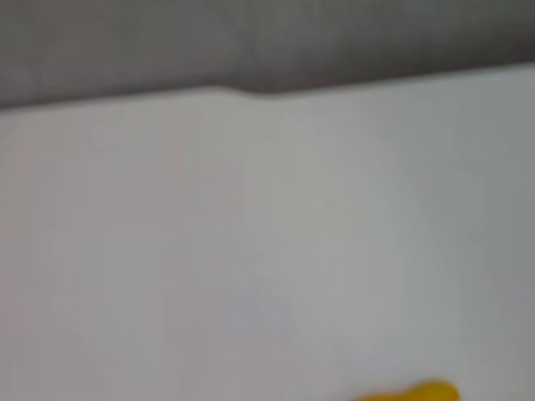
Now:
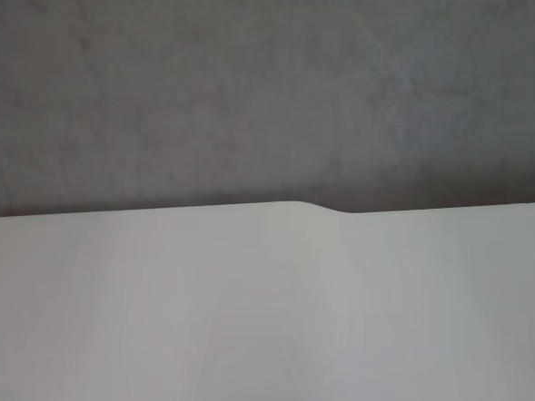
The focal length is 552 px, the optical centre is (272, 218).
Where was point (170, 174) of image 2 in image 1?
[70, 66]
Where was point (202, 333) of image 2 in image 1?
[112, 228]
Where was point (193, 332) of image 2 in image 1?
[103, 227]
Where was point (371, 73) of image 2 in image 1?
out of view
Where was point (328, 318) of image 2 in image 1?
[245, 203]
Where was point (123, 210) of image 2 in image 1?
[26, 110]
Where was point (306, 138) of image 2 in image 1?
[216, 15]
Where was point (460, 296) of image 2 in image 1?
[380, 170]
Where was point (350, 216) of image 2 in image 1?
[270, 100]
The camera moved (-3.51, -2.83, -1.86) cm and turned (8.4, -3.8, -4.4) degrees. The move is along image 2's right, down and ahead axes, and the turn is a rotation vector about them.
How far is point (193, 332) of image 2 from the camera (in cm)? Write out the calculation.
Match in image 1: (103, 227)
Lens distortion: small
Corrected for the turn = (103, 227) rotated by (-8.4, 3.8, 4.4) degrees = (137, 296)
Shift in x = 137 − 193 = -56 px
Pixels from centre = 137 − 272 = -135 px
Depth = (focal length × move right − pixels from centre × move ahead) ÷ shift = (552 × (-3.51) − (-135) × (-1.86)) ÷ (-56) = (-1937.52 − 251.1) ÷ (-56) = -2188.62 ÷ (-56) = 39.1 cm
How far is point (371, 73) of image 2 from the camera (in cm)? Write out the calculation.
Match in image 1: out of view, so can't triangulate
Depth by eye ≈ 47.2 cm
